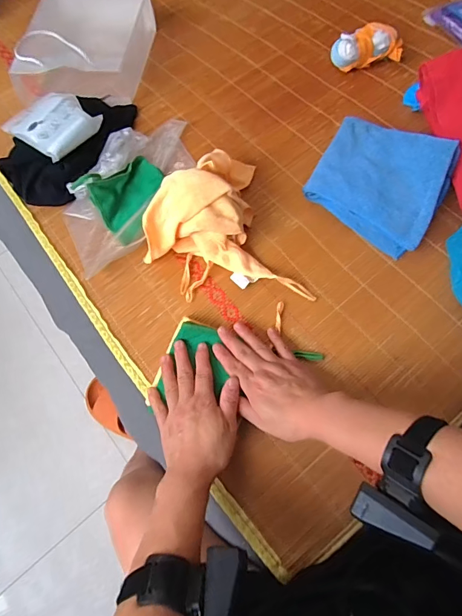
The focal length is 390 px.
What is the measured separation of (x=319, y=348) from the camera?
0.506 m

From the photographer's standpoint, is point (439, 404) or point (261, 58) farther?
point (261, 58)

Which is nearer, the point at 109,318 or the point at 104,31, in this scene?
the point at 109,318

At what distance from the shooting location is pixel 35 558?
926 millimetres

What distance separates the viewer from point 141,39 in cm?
72.8

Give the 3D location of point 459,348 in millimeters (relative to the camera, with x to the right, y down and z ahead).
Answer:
(295, 51, 501)

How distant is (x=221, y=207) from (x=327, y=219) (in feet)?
0.550

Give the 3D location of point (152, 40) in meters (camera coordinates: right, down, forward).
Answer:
(-0.159, -0.544, 0.768)

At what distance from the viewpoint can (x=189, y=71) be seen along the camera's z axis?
0.737 m

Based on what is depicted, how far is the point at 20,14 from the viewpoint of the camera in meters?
0.862

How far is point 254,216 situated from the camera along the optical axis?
1.918ft

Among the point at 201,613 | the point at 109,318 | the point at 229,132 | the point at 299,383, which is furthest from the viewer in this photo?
the point at 229,132

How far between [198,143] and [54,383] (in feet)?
2.383

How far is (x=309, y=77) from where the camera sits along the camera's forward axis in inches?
27.16

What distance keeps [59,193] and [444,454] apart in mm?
599

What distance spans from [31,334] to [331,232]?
87.7cm

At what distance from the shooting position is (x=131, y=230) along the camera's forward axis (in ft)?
1.920

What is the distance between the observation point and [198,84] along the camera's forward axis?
722mm

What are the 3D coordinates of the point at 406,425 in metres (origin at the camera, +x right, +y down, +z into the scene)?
(0.160, 0.106, 0.360)

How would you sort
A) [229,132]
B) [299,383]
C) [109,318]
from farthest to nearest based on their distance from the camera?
[229,132] > [109,318] > [299,383]

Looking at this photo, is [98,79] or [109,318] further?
[98,79]

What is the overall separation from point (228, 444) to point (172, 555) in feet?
0.377

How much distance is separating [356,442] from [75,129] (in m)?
0.581
